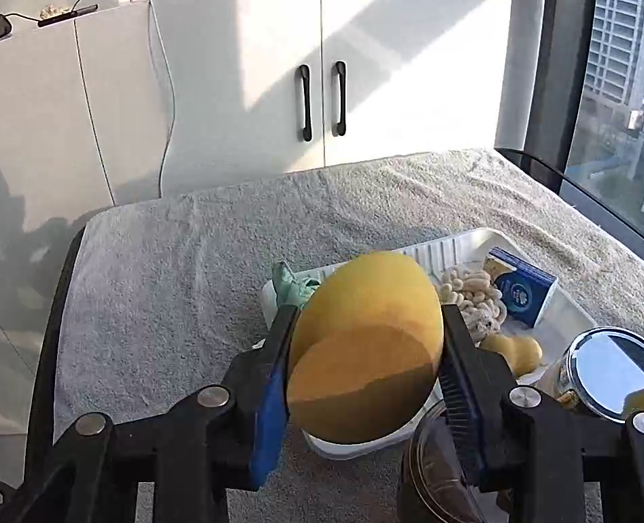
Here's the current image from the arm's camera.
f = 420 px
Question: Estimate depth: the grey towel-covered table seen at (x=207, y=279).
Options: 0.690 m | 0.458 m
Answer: 0.458 m

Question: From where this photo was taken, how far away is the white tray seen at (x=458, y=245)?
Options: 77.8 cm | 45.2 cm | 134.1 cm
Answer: 45.2 cm

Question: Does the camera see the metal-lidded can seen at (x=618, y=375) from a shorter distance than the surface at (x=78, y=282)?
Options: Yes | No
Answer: Yes

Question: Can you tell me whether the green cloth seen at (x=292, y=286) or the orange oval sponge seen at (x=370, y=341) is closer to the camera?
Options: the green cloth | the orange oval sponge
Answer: the orange oval sponge

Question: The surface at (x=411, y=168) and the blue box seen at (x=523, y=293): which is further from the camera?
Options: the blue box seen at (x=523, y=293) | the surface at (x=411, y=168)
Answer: the surface at (x=411, y=168)

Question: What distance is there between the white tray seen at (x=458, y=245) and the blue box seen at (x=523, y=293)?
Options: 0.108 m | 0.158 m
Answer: 0.108 m

